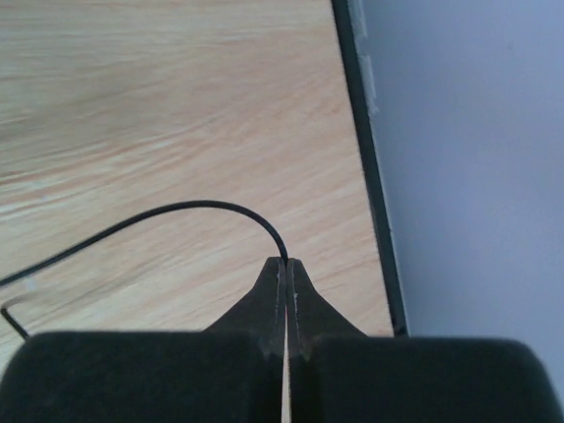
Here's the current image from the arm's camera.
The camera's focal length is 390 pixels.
1. How far is the point at x=54, y=292 from where the picture was taken? Give it in millimeters. Just the number.
192
2. How far is the point at x=169, y=0 from where the picture was taken? Give it in millimeters. Just the number.
210
3. How far is the point at x=117, y=27 from where the picture was taken? Give it in millimeters. Just the number.
197
